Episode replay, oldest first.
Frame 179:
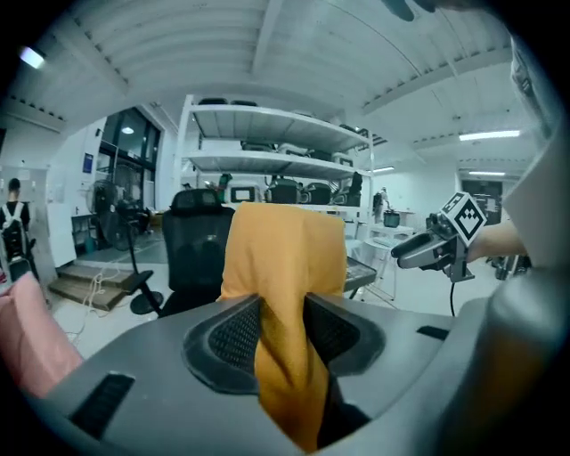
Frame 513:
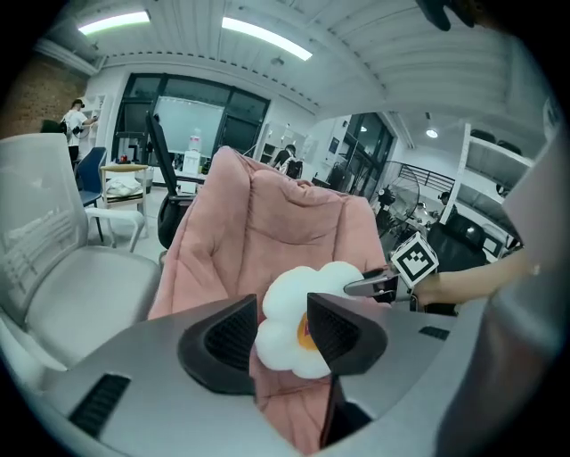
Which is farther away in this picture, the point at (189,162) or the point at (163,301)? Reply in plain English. Comparing the point at (189,162) with the point at (163,301), the object at greater depth is the point at (189,162).
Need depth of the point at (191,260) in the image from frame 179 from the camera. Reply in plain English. The range from the camera to the point at (191,260) in the image from frame 179 is 77.8 centimeters.
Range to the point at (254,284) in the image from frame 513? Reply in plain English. The point at (254,284) in the image from frame 513 is at a depth of 37.5 centimeters.
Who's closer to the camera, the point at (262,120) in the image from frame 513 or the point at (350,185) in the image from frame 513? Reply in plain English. Between the point at (262,120) in the image from frame 513 and the point at (350,185) in the image from frame 513, the one more in the foreground is the point at (262,120) in the image from frame 513.
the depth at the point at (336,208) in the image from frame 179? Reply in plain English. The point at (336,208) in the image from frame 179 appears at a camera distance of 125.8 centimeters.
